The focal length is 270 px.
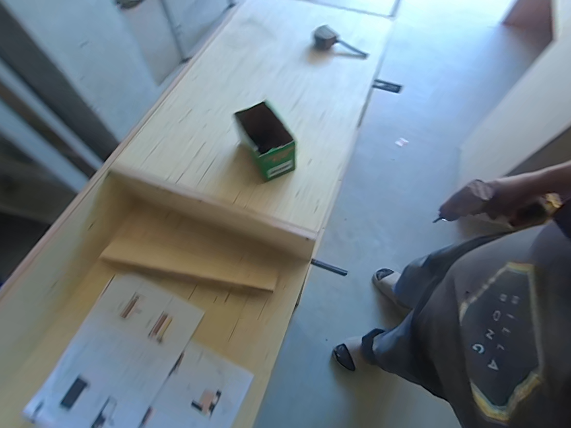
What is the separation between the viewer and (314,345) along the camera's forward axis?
1208 millimetres

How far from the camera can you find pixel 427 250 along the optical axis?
147.4cm

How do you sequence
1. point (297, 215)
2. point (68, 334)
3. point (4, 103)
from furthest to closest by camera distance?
point (4, 103)
point (68, 334)
point (297, 215)

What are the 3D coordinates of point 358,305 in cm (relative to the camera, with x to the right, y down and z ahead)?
(34.7, 43.4, 127.2)

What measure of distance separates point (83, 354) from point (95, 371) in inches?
1.77

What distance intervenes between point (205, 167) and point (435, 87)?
200.8 centimetres

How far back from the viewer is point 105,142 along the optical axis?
1.342m

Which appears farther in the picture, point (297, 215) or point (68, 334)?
point (68, 334)

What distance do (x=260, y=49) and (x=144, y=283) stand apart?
695 mm

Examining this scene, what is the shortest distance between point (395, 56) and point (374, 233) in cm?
135.6

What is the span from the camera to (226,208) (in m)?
0.553

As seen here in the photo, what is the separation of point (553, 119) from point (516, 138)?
18.3 cm

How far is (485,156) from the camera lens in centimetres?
175.8

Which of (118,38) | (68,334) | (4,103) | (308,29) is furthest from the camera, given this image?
(118,38)

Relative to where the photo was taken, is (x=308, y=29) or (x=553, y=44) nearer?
(x=308, y=29)

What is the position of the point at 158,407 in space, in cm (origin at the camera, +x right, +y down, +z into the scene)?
(-23.9, 36.6, 50.8)

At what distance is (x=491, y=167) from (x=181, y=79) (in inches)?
75.28

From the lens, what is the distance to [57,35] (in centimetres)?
104.6

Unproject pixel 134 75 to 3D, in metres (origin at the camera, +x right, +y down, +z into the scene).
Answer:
(-0.780, -0.716, 1.390)

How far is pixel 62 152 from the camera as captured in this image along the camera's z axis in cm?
118.7

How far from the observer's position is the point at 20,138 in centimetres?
105.2

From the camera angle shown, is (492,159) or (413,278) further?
(492,159)

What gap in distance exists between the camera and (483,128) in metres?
1.783
